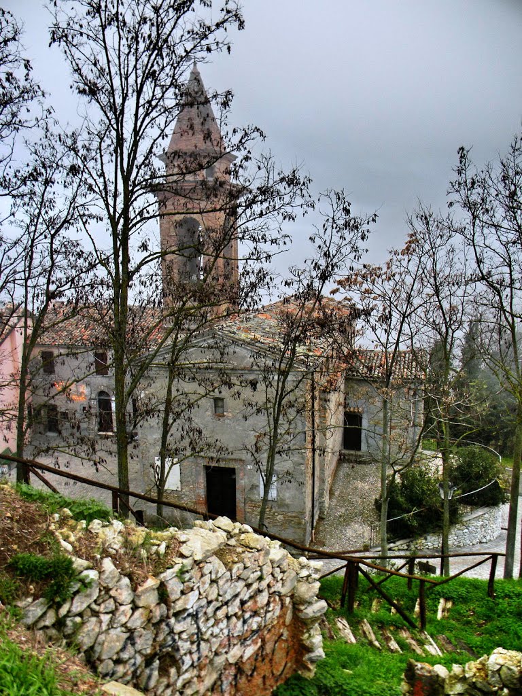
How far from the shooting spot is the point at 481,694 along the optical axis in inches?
186

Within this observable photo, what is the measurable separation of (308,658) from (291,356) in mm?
6126

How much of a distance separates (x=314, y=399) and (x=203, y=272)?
14.5ft

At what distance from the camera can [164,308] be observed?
34.6 ft

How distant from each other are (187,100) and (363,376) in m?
7.32

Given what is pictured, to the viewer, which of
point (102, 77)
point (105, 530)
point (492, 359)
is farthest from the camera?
point (492, 359)

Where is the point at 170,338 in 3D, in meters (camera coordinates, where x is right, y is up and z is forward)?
(-2.72, 0.30, 13.28)

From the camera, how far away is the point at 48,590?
3.37 m

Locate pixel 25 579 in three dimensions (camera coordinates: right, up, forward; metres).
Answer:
(-1.83, -1.80, 3.44)

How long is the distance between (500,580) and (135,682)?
7991mm

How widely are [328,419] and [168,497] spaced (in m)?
5.91

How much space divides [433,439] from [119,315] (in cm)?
1049

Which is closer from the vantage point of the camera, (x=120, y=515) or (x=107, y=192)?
(x=120, y=515)

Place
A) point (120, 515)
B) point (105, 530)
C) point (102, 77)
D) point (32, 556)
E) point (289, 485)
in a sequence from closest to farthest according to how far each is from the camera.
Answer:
point (32, 556), point (105, 530), point (120, 515), point (102, 77), point (289, 485)

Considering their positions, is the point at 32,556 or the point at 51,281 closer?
the point at 32,556

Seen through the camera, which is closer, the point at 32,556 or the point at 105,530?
the point at 32,556

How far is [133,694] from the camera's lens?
123 inches

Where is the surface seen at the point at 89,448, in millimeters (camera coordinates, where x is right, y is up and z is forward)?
(-3851, -2249, 9938)

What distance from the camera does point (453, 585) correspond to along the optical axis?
27.6ft

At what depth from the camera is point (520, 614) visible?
7410 mm

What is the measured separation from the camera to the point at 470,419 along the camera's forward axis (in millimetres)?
19719

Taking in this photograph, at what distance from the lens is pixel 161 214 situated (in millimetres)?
8062

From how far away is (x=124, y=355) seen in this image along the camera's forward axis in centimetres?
880
